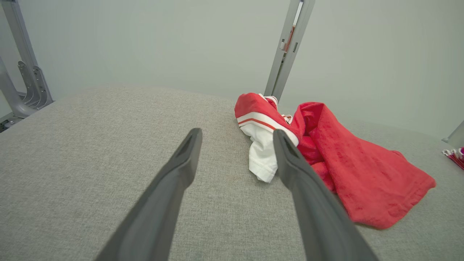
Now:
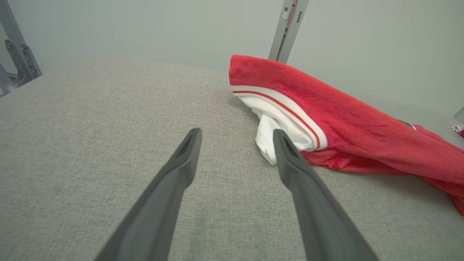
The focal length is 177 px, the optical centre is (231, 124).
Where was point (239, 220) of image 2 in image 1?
[241, 243]
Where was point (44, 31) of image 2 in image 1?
[56, 55]
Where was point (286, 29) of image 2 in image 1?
[283, 58]
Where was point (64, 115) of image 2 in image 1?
[81, 141]
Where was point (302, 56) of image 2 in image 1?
[298, 81]
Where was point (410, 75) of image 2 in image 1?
[402, 99]
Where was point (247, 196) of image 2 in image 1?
[249, 221]
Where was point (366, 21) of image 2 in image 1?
[357, 51]
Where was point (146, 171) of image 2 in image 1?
hidden
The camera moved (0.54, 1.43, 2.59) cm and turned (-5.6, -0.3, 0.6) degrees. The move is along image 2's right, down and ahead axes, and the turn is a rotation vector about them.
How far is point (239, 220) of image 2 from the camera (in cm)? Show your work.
Match in image 1: (241, 243)
Lens distortion: small
With the camera's turn undone = (241, 243) rotated by (5.6, 0.3, -0.6) degrees = (242, 219)
Parallax in x = 242 - 239 = 3 px, too small to triangulate
Depth by eye ~ 15.8 cm
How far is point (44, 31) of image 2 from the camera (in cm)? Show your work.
Match in image 1: (56, 55)
Lens distortion: too large to triangulate
Depth by eye ~ 62.6 cm
